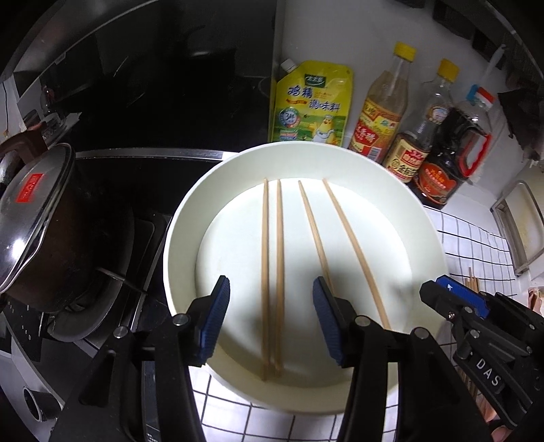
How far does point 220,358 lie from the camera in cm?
14.6

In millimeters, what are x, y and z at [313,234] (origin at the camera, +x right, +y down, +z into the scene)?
(50, 7, 240)

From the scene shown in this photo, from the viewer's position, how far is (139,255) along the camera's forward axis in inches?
9.03

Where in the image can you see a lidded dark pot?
(41, 221)

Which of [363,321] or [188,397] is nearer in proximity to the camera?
[188,397]

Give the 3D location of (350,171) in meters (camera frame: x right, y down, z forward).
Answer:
(0.108, -0.078, 0.263)

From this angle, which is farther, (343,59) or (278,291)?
(343,59)

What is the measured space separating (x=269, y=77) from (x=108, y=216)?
0.28 m

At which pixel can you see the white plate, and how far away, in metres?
(180, 238), 0.183 metres

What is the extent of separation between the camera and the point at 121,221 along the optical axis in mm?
211

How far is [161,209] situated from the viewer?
0.28 metres

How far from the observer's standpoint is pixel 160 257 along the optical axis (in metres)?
0.23

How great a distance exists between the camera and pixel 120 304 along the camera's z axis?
0.19 metres

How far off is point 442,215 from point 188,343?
1.354 feet

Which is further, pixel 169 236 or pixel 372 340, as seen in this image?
pixel 169 236

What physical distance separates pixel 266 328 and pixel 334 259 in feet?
0.35

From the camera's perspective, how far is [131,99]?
0.831ft

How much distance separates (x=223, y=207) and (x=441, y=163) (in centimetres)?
35.3

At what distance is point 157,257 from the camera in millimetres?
234
